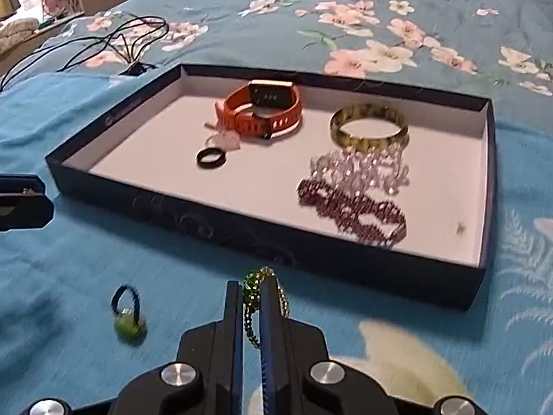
**Question:** Teleop here, how wide is the orange watch so I can set the jaws in metres? Digits only.
**Answer:** 0.070

**Question:** Estimate how far from the lens the orange watch is. Report lengths in metres. Digits only.
**Answer:** 0.358

